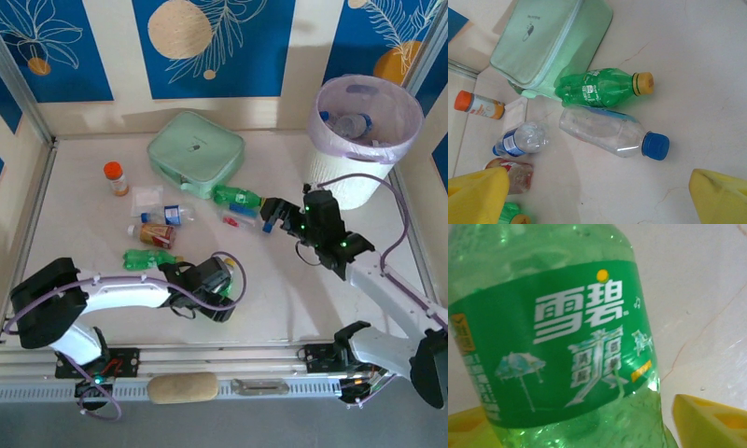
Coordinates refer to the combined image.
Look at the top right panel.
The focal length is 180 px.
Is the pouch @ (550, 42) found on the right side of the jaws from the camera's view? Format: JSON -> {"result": false}
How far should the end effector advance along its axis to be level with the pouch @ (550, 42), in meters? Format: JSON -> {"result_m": 0.254}
